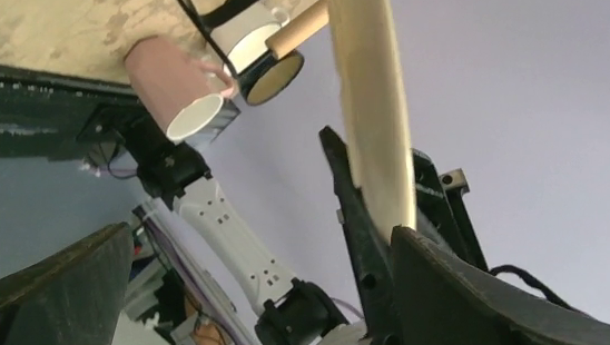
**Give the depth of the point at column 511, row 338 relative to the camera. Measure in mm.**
The point at column 511, row 338 has a depth from the camera of 73 millimetres.

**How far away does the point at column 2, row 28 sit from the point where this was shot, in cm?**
From the viewpoint of this photo, the point at column 2, row 28 is 41.3 centimetres away.

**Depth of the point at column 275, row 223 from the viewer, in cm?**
From the viewpoint of this photo, the point at column 275, row 223 is 97.2 centimetres away.

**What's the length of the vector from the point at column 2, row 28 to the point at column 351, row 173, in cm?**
The distance of the point at column 2, row 28 from the point at column 351, row 173 is about 37.4 centimetres.

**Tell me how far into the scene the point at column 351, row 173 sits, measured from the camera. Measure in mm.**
Along the camera's viewing axis, the point at column 351, row 173 is 224 millimetres out.

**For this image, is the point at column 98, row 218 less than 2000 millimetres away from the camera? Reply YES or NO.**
YES

